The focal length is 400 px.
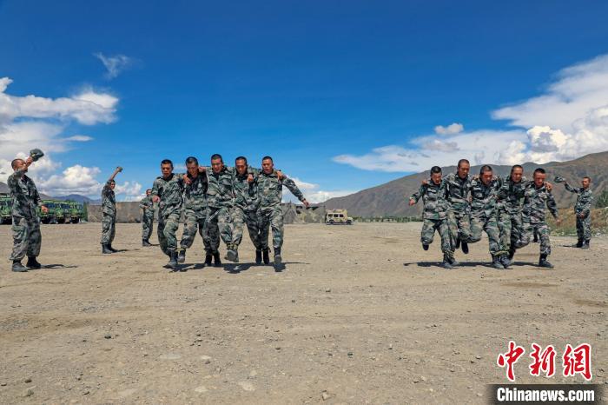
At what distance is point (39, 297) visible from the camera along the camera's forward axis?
5.90 metres

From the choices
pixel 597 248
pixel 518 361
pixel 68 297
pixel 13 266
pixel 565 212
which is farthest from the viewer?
pixel 565 212

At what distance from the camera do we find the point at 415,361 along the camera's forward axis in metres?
3.38

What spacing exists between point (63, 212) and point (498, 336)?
130 feet

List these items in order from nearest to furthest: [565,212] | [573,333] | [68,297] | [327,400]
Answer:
[327,400] → [573,333] → [68,297] → [565,212]

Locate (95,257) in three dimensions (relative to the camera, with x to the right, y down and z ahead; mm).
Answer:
(-5682, 1506, 10875)

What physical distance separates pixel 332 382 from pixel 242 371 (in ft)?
2.41

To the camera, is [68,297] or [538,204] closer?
[68,297]

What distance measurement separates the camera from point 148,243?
14.8m

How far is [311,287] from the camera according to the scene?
6652 mm

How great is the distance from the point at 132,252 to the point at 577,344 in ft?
38.4

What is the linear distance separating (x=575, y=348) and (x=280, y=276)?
16.2 feet

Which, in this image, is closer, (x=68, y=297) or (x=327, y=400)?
(x=327, y=400)

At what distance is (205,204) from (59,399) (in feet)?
19.9

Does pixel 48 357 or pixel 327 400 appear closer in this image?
pixel 327 400

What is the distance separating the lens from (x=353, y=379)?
305 centimetres

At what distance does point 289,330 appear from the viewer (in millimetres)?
4266

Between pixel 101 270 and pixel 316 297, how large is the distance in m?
5.26

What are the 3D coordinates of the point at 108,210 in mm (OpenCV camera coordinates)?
(-6137, 259, 12477)

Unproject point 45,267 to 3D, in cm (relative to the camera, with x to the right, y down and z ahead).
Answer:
(-581, 145, 895)

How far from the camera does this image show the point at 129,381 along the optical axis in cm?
301

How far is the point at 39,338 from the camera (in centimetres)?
406

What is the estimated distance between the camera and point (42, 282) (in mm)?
7156
